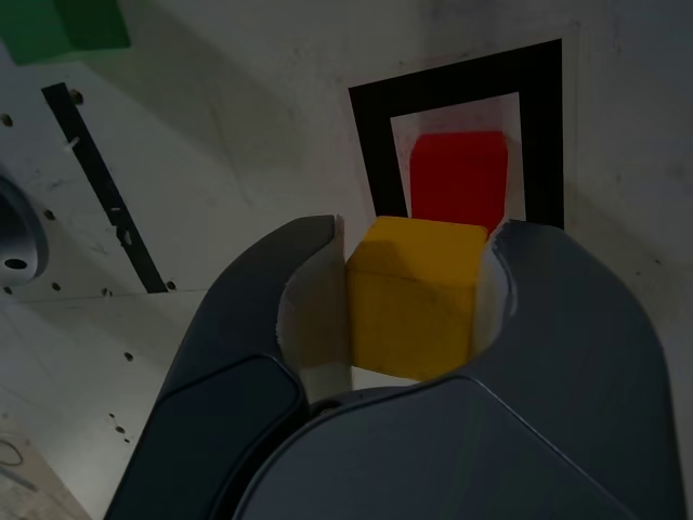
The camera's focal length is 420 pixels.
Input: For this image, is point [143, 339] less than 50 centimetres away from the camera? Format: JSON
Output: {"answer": true}
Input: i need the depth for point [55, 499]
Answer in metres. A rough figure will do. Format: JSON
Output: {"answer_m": 2.34}
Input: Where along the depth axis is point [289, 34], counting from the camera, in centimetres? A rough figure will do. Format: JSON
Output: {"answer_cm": 21}
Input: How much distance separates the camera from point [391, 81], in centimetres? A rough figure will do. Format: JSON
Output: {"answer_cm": 21}
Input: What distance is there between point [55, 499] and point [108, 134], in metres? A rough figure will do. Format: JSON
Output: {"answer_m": 2.90}
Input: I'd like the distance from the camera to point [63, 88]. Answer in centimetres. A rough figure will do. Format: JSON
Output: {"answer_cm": 25}
